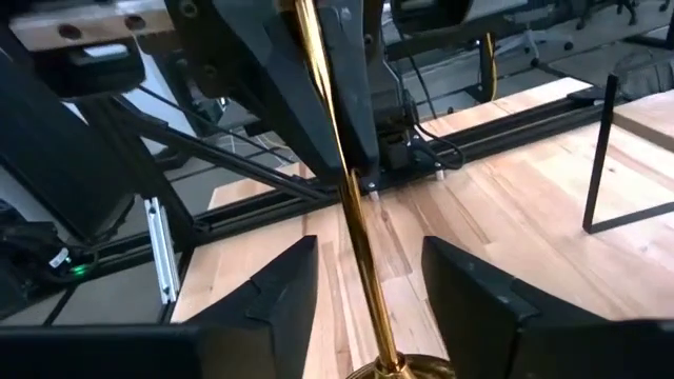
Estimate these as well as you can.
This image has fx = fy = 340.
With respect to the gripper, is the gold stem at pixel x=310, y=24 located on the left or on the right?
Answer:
Left, that's it.
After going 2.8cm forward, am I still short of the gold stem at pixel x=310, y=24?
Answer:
nope
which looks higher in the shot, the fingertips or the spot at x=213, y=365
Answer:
In the shot, the fingertips appear higher than the spot at x=213, y=365.
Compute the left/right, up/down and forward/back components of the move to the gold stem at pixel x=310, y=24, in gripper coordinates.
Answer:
It's 2.0cm left, 6.6cm up and 1.4cm forward in the gripper's frame.
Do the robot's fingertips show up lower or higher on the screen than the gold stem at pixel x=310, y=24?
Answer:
The robot's fingertips are lower in the picture.
